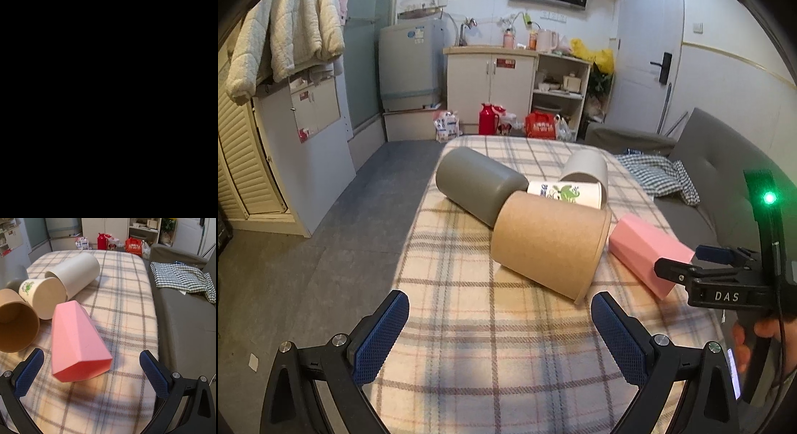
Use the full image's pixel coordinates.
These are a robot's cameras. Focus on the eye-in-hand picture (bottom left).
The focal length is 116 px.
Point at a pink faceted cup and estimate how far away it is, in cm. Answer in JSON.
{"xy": [75, 342], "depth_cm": 10.5}
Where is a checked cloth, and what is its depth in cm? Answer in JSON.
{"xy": [184, 277], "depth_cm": 54.5}
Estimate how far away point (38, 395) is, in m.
0.122
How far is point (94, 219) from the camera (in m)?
1.248
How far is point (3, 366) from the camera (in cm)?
14.4
